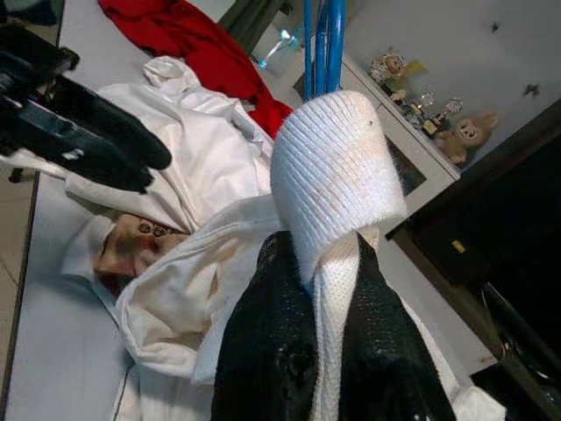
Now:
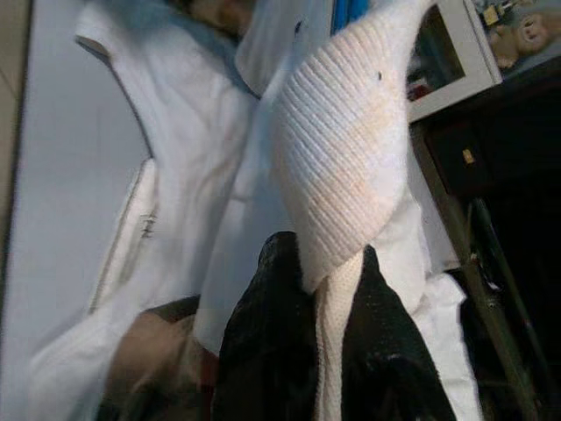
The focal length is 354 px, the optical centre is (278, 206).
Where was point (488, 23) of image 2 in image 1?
[430, 132]
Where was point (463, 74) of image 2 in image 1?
[425, 179]
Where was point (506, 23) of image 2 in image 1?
[445, 129]
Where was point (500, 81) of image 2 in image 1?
[458, 177]
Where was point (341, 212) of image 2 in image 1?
moved
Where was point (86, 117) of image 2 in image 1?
[73, 345]
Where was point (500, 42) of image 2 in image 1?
[447, 144]
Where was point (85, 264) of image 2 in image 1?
out of view
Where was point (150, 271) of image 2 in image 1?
out of view
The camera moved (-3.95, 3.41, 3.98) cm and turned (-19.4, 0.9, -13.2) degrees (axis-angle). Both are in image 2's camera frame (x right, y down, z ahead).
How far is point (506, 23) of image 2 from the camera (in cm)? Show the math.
In image 1: (445, 129)
Lens distortion: small
Without the rotation = (445, 129) rotated by (19.4, -0.9, 13.2) degrees = (488, 38)
Parallax in x = 488 - 506 = -18 px
Pixels from centre = 488 - 278 = 210 px
Depth = (focal length * move right - pixels from centre * move ahead) / parallax = (354 * (-3.95) - 210 * 3.98) / (-18) = (-1398.3 - 835.8) / (-18) = -2234.1 / (-18) = 124.1 cm
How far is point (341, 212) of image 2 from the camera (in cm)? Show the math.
In image 1: it moved, so can't triangulate
Depth: about 5.6 cm
